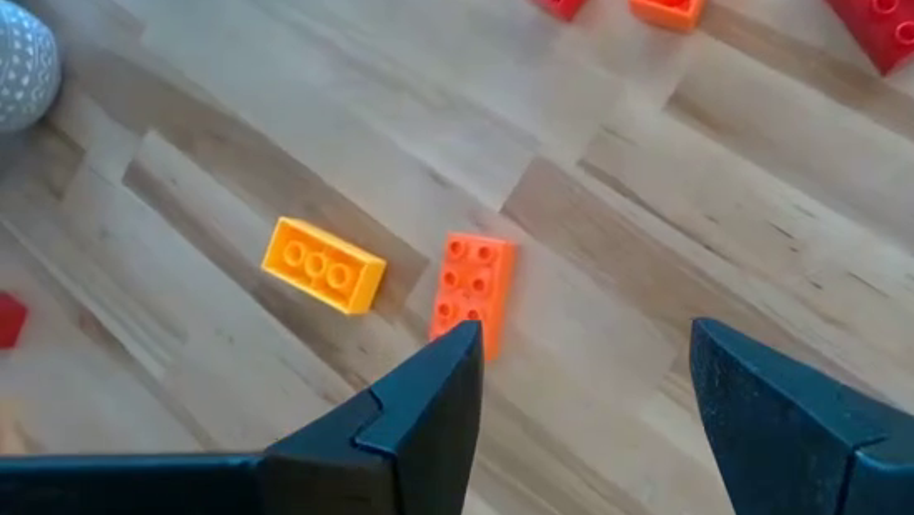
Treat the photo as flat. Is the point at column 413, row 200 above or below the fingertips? above
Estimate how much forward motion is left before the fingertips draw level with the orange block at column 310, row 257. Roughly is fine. 18 centimeters
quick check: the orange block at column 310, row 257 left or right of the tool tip left
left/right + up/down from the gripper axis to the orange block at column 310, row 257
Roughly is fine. left by 14 centimeters, down by 5 centimeters
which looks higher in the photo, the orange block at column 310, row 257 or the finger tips the orange block at column 310, row 257
